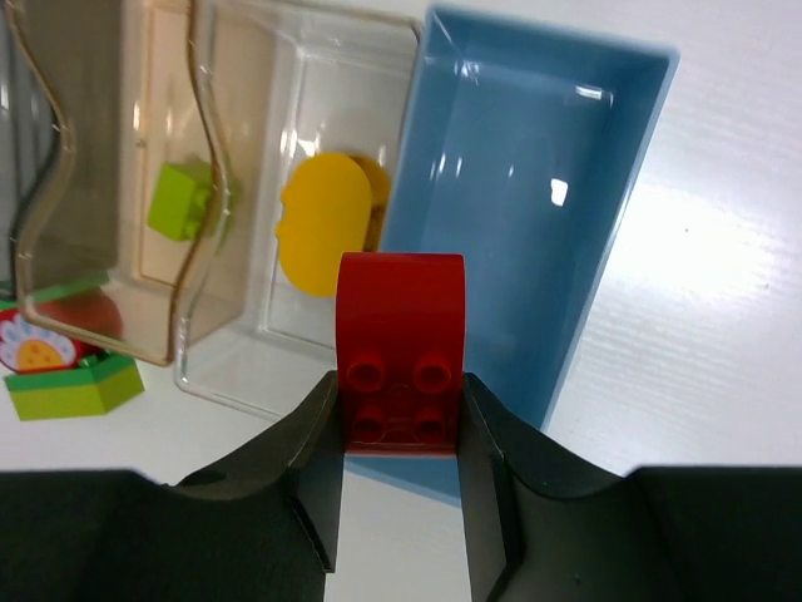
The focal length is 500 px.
<question>To tow the lime green lego seen at (93, 389) further from the centre of the photo, which side of it should the rope be tied to, left or right?
(a) left
(b) right</question>
<answer>a</answer>
<question>Ignoring the half of the frame that the part of the blue bin seen at (530, 122) is in, which half remains to look at, left or right?
(a) right
(b) left</question>
<answer>b</answer>
<question>Which direction, right or left, would you tug the blue bin seen at (530, 122) to get it farther from the middle of the image?
(a) left
(b) right</question>
<answer>b</answer>
<question>Is the right half of the image free of the lime green lego seen at (93, 389)?
(a) yes
(b) no</question>
<answer>a</answer>
